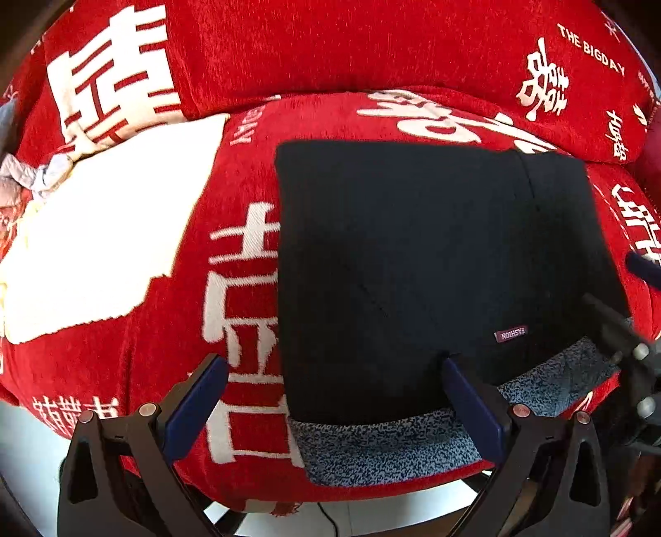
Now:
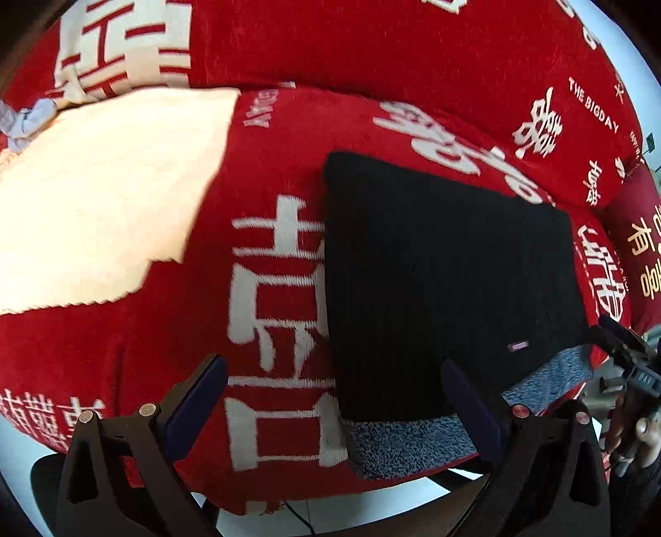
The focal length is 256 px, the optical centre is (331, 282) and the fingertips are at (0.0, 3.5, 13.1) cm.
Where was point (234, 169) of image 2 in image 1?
[215, 187]
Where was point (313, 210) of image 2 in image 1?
[279, 210]
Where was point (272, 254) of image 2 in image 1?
[240, 258]
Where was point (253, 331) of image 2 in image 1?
[222, 330]
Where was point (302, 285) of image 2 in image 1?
[265, 283]
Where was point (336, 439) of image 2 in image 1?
[293, 439]
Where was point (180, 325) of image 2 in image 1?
[169, 330]
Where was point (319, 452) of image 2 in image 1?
[290, 450]
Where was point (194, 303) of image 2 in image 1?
[179, 310]
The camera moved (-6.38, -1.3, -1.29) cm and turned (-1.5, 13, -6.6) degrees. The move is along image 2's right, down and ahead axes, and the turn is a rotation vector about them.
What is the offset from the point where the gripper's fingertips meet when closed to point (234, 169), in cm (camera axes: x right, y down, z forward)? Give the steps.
Same point in image 1: (215, 187)
Lens distortion: large, but it has little effect on this depth
Corrected for the turn = (215, 187) rotated by (1.5, -13, 6.6) degrees = (148, 147)
Disparity in x = 148 - 234 = -86 px
Pixels from centre = 148 - 331 = -183 px
Depth = (focal length * move right - pixels from centre * move ahead) / disparity = (256 * (-6.38) - (-183) * (-1.29)) / (-86) = (-1633.28 - 236.07) / (-86) = -1869.35 / (-86) = 21.7 cm
Right of the camera: about -9.3 cm
Down from the camera: about -10.8 cm
From the fingertips = (right, down, depth) - fingertips = (-9.3, -10.8, 21.7) - (0.0, 3.5, 13.1) = (-9.3, -14.3, 8.6) cm
Would closing now pinch that exact spot? no
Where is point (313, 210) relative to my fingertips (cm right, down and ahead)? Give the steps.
Same point in image 1: (279, 210)
Lens distortion: small
Corrected for the turn = (279, 210) rotated by (1.5, -13, 6.6) degrees = (224, 188)
Disparity in x = 224 - 313 = -89 px
Pixels from centre = 224 - 331 = -107 px
Depth = (focal length * move right - pixels from centre * move ahead) / disparity = (256 * (-6.38) - (-107) * (-1.29)) / (-89) = (-1633.28 - 138.03) / (-89) = -1771.31 / (-89) = 19.9 cm
Right of the camera: about -1.4 cm
Down from the camera: about -5.8 cm
From the fingertips = (right, down, depth) - fingertips = (-1.4, -5.8, 19.9) - (0.0, 3.5, 13.1) = (-1.4, -9.3, 6.8) cm
Would closing now pinch that exact spot? no
